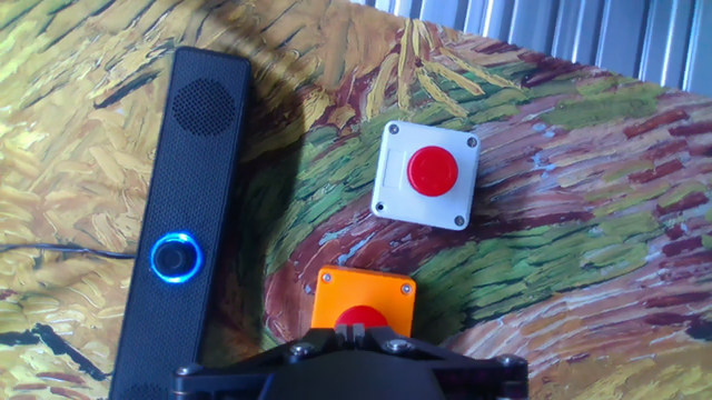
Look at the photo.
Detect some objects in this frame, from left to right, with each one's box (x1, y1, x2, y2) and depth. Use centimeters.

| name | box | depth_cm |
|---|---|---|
| black soundbar speaker | [110, 48, 250, 400] | 37.3 |
| orange box red button | [312, 266, 416, 337] | 36.0 |
| white box red button | [372, 121, 481, 230] | 33.3 |

